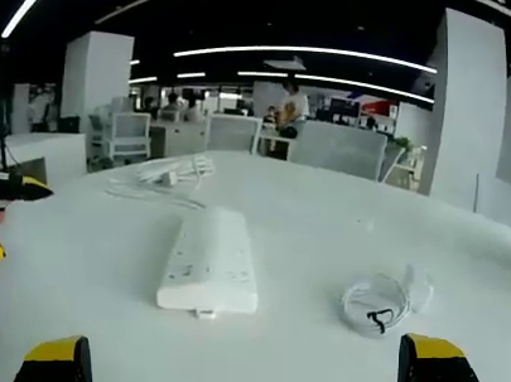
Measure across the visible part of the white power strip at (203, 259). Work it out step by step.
True size ≈ 8.9 cm
Edge pixels: (168, 258), (252, 261)
Size in pixels = √((252 − 168)² + (261 − 258)²) = 84 px
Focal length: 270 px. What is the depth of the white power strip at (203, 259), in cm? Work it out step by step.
Depth = focal length × true size / size in pixels = 270 × 8.9 / 84 = 28.6 cm
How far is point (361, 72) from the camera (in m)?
3.867
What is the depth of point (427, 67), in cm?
307.4
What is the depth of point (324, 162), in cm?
128.9
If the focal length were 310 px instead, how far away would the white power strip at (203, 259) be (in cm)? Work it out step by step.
Depth = focal length × true size / size in pixels = 310 × 8.9 / 84 = 32.8 cm
